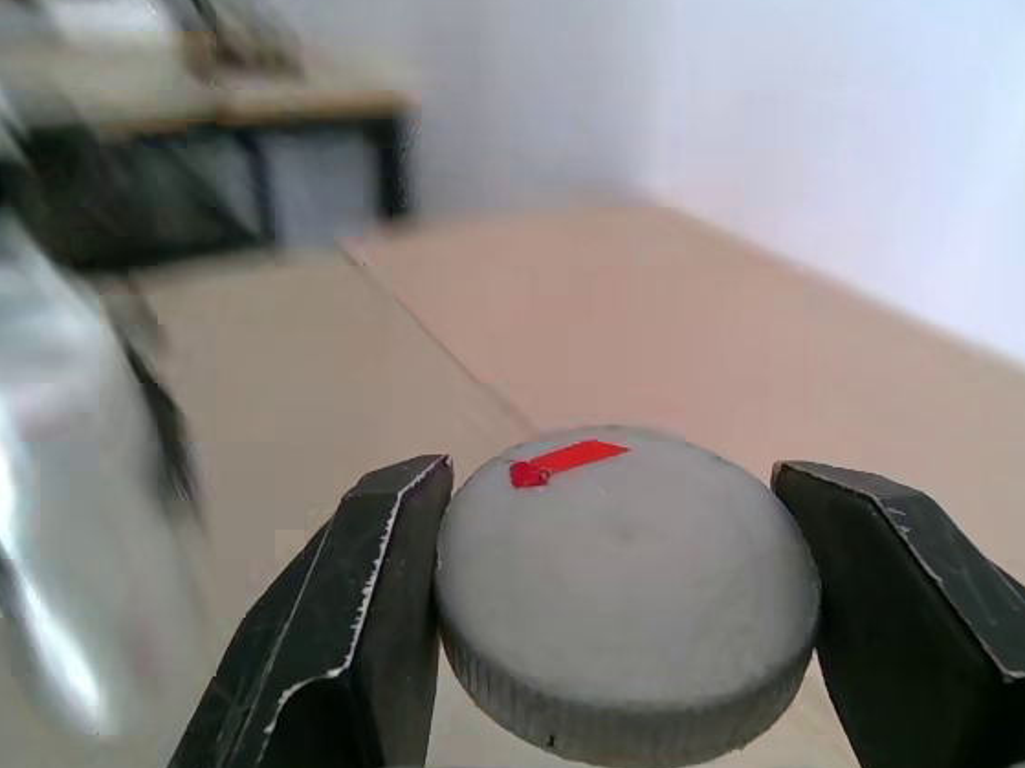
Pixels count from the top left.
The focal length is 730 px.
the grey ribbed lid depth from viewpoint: 80 millimetres
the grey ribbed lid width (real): 43 millimetres
